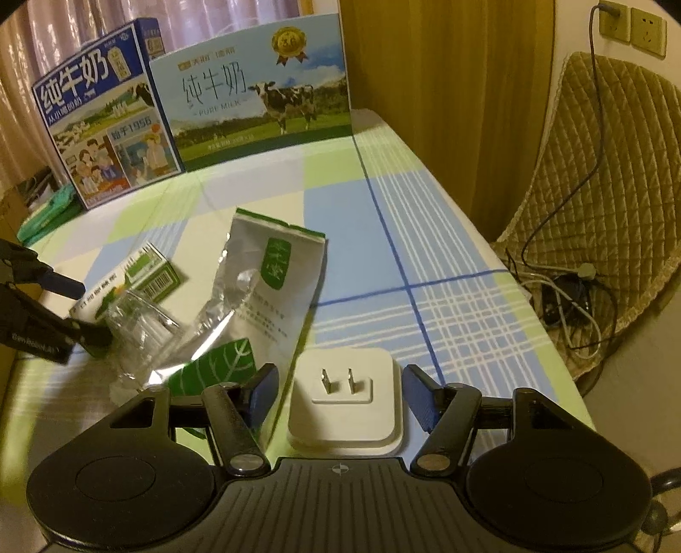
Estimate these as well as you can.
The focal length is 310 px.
**From this vantage point, how far off is the point at (128, 250), in inches?**
13.0 inches

**Find a foil pouch. Give the pixel, then the depth in inches.**
(264, 289), 7.8 inches

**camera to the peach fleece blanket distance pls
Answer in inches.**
I don't see the peach fleece blanket anywhere in the frame.

**Compute the depth of the point at (219, 171) in camera coordinates. Answer in inches.**
16.9 inches

